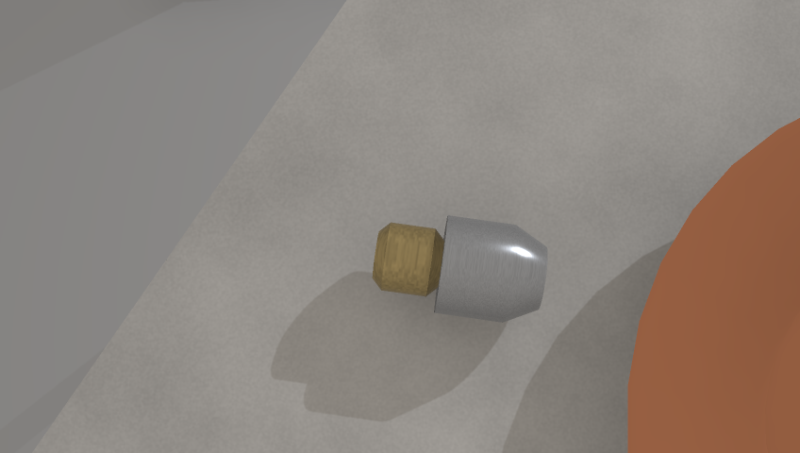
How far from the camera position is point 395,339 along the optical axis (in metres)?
0.222

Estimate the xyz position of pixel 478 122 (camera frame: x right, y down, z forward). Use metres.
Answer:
(0.018, -0.024, 0.231)

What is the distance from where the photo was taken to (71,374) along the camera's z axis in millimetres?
503

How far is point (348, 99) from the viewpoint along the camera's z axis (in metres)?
0.232

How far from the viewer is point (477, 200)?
0.228m

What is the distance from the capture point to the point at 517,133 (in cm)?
23.1

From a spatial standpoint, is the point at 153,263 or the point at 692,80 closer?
the point at 692,80

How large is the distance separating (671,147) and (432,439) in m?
0.085

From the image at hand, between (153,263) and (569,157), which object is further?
(153,263)

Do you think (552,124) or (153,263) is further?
(153,263)

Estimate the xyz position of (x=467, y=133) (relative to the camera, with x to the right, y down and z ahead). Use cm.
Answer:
(1.5, -2.1, 23.1)

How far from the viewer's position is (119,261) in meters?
0.514

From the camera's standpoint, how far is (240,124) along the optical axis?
1.734ft

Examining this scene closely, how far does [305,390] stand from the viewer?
219 millimetres

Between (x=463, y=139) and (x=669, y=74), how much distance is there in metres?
0.051

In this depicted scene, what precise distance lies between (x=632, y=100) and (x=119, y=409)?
0.134m

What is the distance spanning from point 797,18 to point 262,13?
353 millimetres

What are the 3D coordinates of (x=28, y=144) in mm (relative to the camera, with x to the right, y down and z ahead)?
(-194, -43, 526)

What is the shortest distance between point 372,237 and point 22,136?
360 millimetres

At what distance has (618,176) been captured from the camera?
9.02 inches

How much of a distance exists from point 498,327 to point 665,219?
4.5 cm
